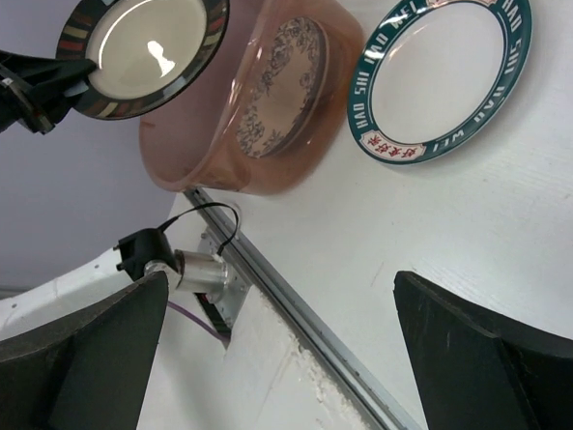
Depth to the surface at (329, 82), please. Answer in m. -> I'd say 0.497 meters.
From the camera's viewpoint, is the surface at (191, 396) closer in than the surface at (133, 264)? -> nope
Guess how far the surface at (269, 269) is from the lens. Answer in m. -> Estimated at 0.555 meters.
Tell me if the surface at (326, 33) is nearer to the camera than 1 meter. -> yep
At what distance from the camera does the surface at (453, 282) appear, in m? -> It's 0.335 meters away.
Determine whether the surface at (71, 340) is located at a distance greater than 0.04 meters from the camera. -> yep
